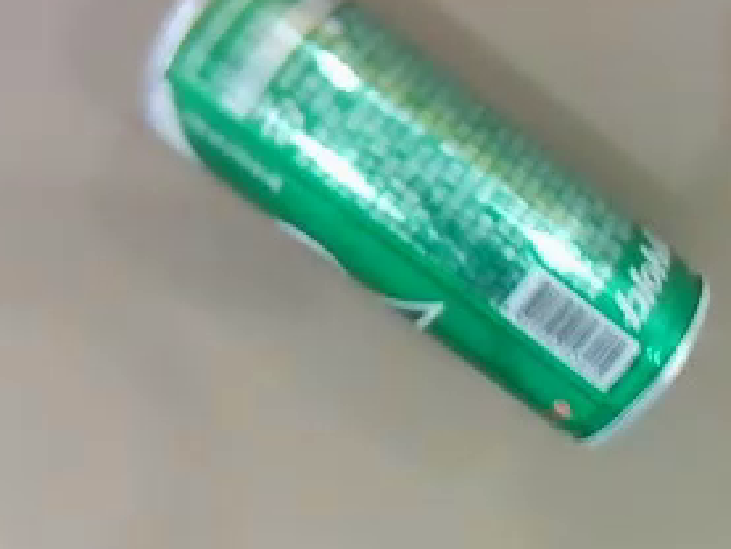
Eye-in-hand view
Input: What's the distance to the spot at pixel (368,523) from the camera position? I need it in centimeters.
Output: 29.4
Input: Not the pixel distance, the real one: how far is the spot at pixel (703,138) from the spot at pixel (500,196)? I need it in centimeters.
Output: 6.4
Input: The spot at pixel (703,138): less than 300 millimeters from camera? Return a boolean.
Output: True
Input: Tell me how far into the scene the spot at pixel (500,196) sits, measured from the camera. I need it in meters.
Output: 0.194
